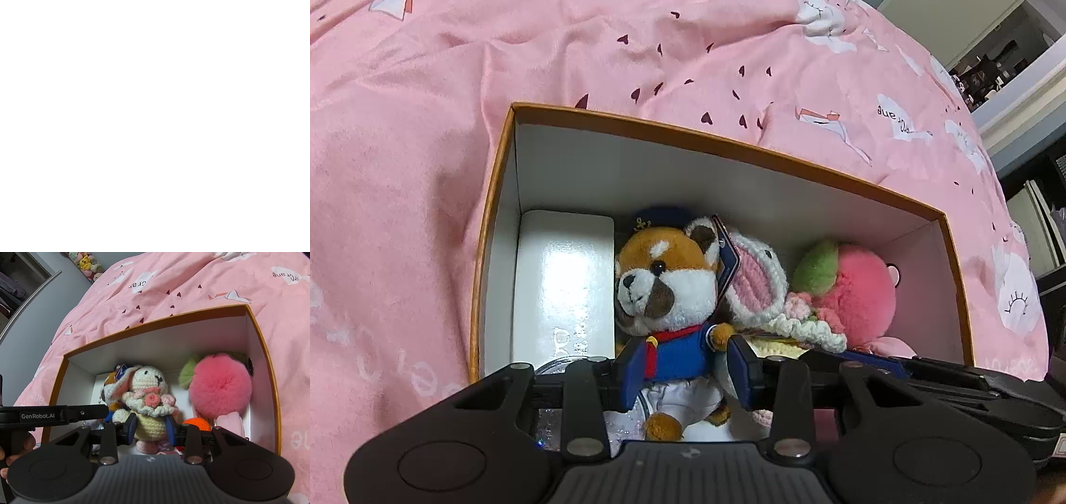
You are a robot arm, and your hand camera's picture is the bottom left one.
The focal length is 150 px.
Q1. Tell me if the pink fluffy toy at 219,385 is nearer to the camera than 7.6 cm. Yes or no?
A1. no

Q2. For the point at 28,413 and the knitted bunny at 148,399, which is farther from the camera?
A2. the knitted bunny at 148,399

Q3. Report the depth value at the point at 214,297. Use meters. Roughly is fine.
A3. 0.28 m

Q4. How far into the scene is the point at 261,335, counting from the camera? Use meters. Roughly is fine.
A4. 0.09 m

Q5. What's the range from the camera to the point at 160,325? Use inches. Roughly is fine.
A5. 6 in

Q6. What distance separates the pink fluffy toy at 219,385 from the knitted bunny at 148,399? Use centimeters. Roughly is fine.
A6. 8 cm

